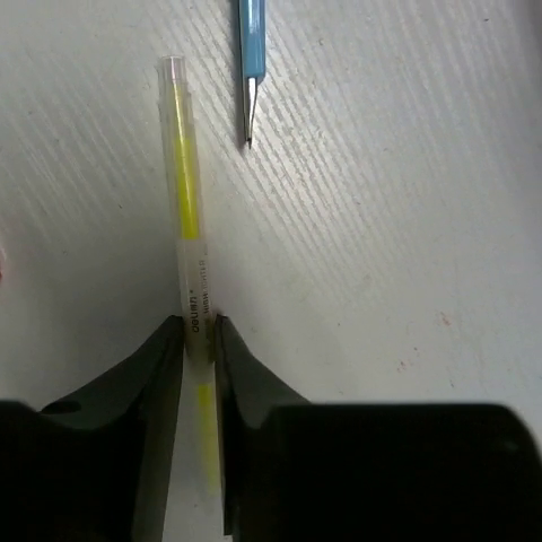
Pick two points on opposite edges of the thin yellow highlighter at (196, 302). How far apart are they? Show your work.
Physical size ≈ 14.8 cm
Edge pixels: (169, 56), (217, 488)
Apparent size = √((217 − 169)² + (488 − 56)²) = 435 px
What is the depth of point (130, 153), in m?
0.136
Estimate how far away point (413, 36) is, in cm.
13.2
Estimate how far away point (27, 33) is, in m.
0.127
